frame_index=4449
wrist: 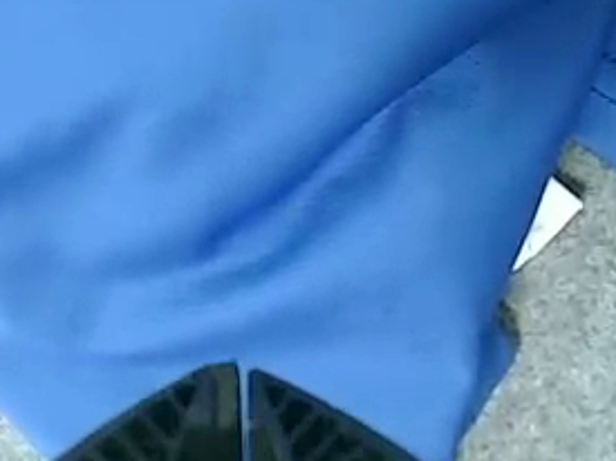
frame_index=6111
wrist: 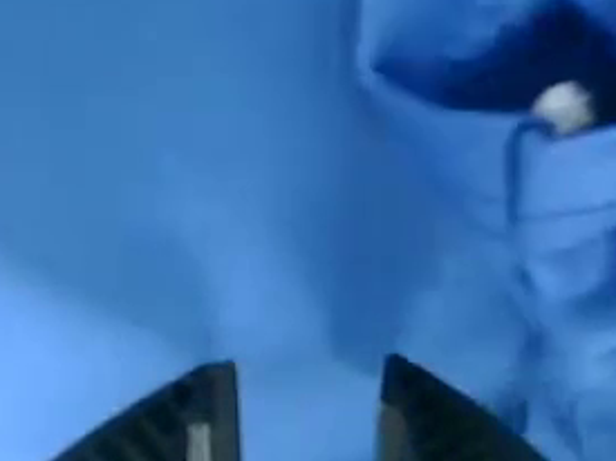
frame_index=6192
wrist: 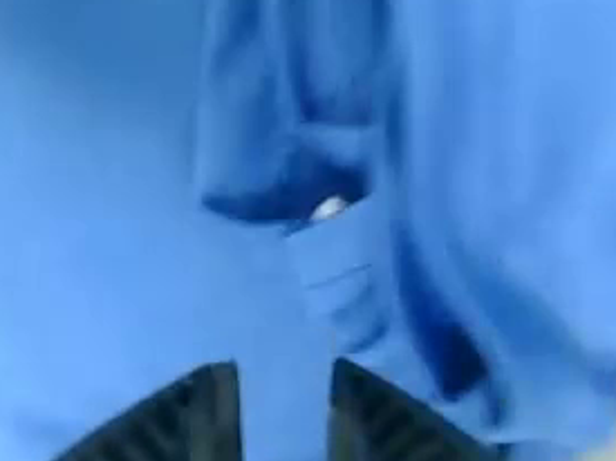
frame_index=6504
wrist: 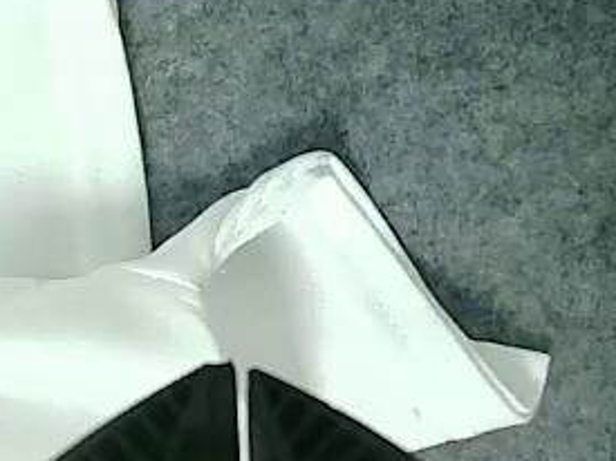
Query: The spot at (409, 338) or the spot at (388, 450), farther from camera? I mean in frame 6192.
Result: The spot at (409, 338) sits farther back.
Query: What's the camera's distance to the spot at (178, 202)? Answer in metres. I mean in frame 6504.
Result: It's about 0.231 metres away.
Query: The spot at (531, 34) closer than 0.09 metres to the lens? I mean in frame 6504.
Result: no
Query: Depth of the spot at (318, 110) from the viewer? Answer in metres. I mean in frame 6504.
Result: I'd say 0.225 metres.
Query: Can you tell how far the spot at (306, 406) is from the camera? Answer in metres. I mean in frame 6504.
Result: Somewhere near 0.122 metres.
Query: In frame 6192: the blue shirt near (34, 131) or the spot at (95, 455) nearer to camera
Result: Pretty sure it's the spot at (95, 455).
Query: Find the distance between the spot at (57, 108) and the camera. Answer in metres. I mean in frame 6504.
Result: About 0.227 metres.
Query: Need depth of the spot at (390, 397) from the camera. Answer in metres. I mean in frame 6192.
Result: Maybe 0.127 metres.
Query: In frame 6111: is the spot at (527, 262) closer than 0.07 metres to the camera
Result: no
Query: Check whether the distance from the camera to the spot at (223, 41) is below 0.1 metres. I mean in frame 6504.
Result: no
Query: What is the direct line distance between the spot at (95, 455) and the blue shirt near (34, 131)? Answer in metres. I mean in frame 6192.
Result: The distance is about 0.073 metres.
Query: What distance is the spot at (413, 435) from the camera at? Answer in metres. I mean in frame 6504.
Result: Estimated at 0.230 metres.
